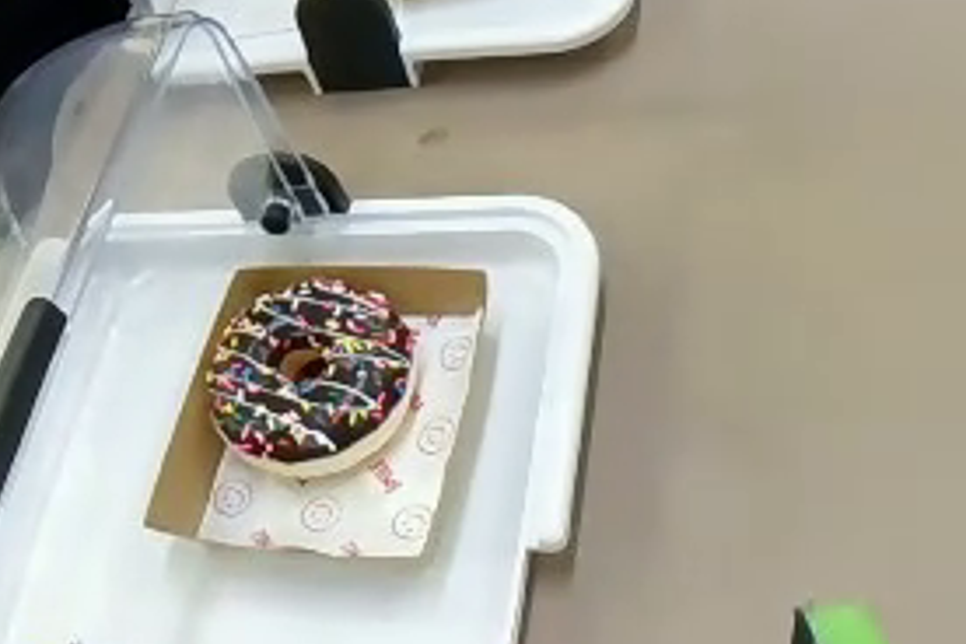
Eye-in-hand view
1. Quick check: width of the sprinkled chocolate donut seen at (309, 376) in inches? Format: JSON
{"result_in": 3.6}
2. Range to the sprinkled chocolate donut seen at (309, 376) in inches? Format: JSON
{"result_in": 22.6}
